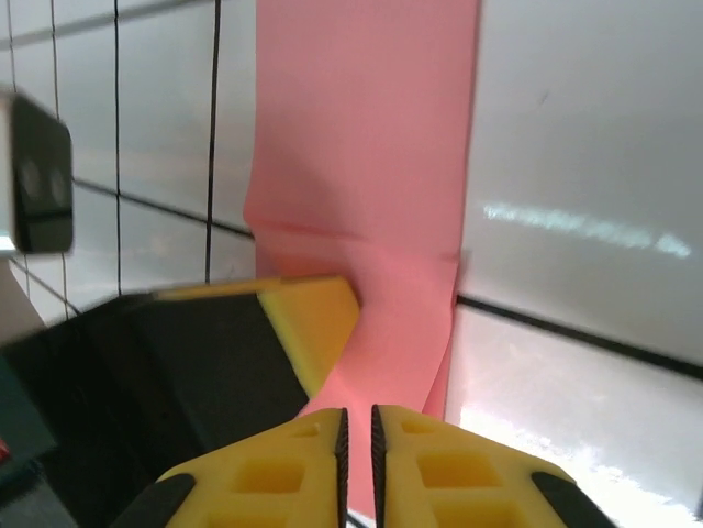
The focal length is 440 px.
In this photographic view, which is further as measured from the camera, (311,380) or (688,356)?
(311,380)

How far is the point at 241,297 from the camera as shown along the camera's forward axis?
0.120m

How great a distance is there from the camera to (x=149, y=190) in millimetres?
243

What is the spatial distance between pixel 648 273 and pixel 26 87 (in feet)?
1.477

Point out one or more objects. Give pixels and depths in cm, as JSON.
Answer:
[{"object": "paper", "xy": [368, 165], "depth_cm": 14.6}]

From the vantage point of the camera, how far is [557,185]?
11.0cm

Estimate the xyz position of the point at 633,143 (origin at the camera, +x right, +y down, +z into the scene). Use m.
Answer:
(0.065, -0.029, 0.098)

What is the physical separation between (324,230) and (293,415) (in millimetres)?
68

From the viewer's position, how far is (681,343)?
0.097 metres

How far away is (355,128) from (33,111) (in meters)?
0.093

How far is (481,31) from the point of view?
0.117 meters

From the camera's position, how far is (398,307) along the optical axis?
0.145 meters

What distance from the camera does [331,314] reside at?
0.463 feet

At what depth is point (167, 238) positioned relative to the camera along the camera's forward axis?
237mm

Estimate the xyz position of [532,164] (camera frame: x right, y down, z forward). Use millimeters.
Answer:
(47, -27, 113)

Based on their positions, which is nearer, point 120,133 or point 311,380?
point 311,380

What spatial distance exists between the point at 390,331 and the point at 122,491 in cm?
8.8

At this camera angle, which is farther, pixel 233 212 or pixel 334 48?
pixel 233 212
